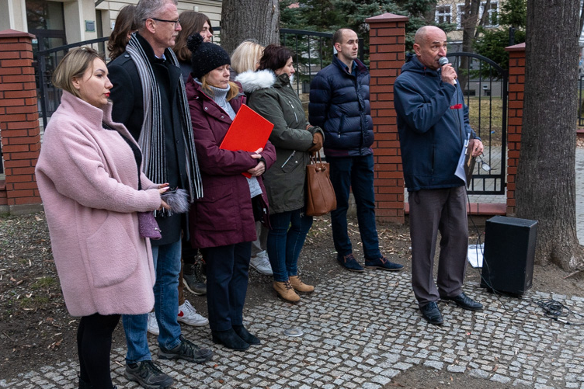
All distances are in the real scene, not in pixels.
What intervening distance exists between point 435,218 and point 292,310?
1247 mm

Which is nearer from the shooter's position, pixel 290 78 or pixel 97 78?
pixel 97 78

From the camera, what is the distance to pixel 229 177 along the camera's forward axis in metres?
3.91

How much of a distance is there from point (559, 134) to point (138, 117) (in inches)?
144

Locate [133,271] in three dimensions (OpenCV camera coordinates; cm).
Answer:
(-73, 35, 297)

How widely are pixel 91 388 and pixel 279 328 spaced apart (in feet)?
4.98

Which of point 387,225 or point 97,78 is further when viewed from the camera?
point 387,225

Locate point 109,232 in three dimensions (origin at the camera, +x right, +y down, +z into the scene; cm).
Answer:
(-82, 17, 291)

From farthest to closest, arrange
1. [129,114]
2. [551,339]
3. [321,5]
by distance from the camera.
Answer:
1. [321,5]
2. [551,339]
3. [129,114]

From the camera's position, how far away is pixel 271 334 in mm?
4356

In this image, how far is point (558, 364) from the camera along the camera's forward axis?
3.90 metres

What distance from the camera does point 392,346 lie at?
4.16 meters

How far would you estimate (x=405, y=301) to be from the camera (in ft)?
16.4

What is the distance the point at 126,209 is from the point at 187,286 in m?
2.28

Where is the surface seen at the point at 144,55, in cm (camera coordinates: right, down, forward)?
(-80, -76, 352)

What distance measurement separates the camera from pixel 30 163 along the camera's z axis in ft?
23.2

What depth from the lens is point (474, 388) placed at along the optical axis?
3.61 meters

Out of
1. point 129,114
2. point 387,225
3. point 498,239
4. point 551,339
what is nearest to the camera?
point 129,114

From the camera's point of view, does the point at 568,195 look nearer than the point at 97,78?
No

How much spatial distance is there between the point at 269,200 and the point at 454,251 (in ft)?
4.69

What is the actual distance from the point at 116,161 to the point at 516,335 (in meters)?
2.89

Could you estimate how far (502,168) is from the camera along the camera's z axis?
727cm

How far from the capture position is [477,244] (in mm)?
5967
